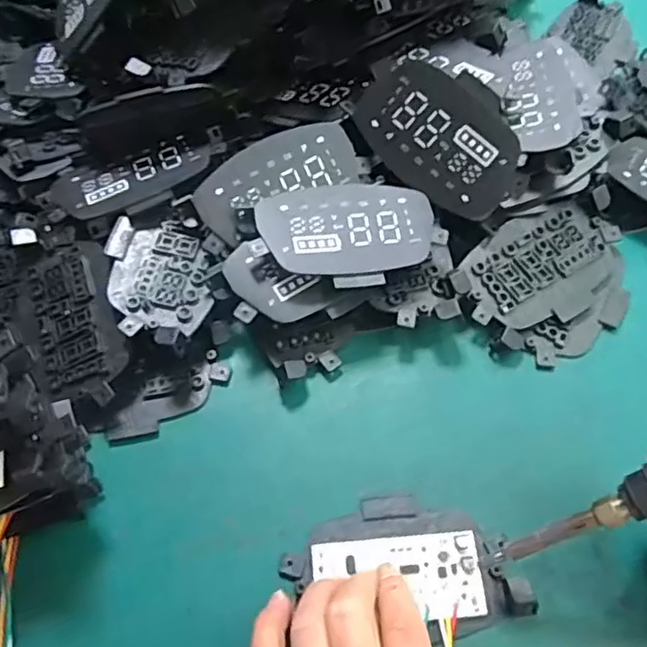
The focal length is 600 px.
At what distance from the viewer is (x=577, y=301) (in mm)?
368

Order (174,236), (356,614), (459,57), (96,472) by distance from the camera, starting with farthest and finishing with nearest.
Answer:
1. (459,57)
2. (174,236)
3. (96,472)
4. (356,614)

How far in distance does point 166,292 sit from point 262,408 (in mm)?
87

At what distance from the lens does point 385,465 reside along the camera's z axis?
1.097ft

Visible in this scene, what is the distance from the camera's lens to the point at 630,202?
0.390m

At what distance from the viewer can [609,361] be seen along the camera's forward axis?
1.173 feet

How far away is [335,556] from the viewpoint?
0.303m

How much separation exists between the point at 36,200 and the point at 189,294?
5.24 inches

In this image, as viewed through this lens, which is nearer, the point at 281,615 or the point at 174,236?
the point at 281,615

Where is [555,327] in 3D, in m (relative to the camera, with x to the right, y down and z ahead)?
(0.139, 0.002, 0.363)

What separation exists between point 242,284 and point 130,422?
10.1cm

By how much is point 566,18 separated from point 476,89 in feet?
0.764

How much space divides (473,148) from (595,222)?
0.099 m

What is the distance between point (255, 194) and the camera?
14.30 inches

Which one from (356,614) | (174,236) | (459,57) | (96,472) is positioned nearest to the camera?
(356,614)

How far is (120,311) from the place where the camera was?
0.338 m

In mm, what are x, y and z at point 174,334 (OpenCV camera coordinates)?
(-81, 6, 327)

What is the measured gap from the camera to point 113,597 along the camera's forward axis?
12.13 inches

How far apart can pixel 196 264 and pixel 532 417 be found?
21.4 cm

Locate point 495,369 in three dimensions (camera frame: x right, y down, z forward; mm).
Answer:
(102, 27, 356)

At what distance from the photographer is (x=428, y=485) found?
1.067 feet

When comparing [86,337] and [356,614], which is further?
[86,337]
